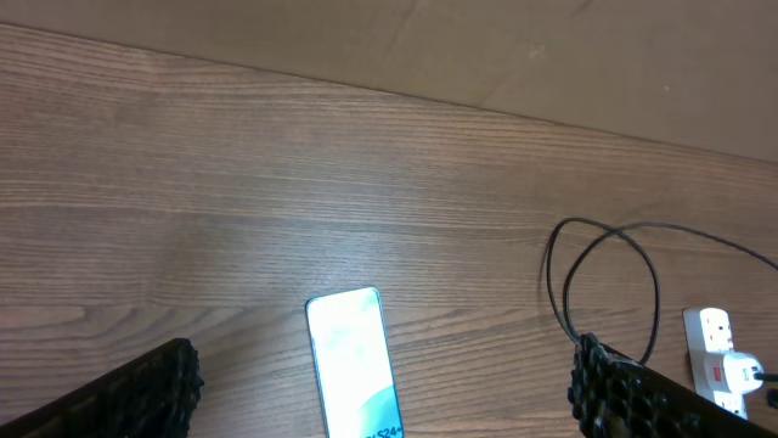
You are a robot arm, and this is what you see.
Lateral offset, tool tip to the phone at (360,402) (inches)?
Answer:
left by 1.1 inches
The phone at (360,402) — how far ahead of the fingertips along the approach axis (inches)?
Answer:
around 7.8 inches
